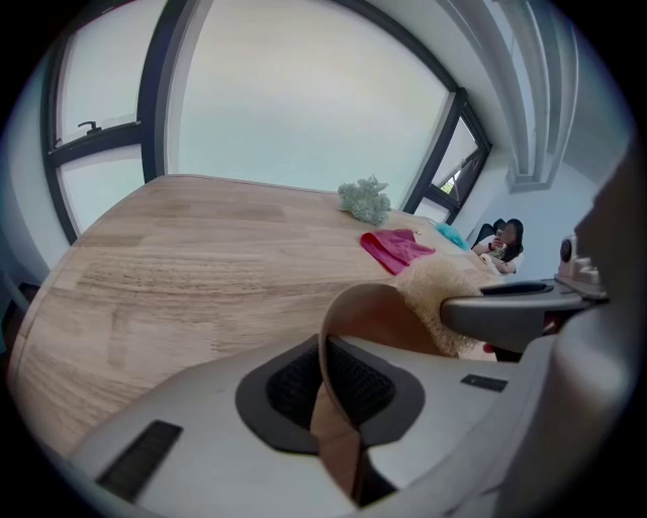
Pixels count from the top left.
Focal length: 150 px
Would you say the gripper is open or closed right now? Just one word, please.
Closed

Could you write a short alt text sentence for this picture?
A robot gripper hovers over a wooden table with a few soft, colourful items near a large frosted window.

Along the viewing direction, how far away is the spot at pixel (220,133)?
49.8 cm from the camera.

Does the spot at pixel (273,261) fall at a range of less than 10 cm from the camera?
No

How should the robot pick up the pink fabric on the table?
Pinch a raised fold gently

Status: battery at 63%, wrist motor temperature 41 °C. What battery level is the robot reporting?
63%

How far off is the spot @ (379,313) from whoever took this picture?
It's 13.5 cm away.

which one closer to camera, the spot at pixel (239,151) or the spot at pixel (249,218)?
The spot at pixel (249,218) is nearer the lens.

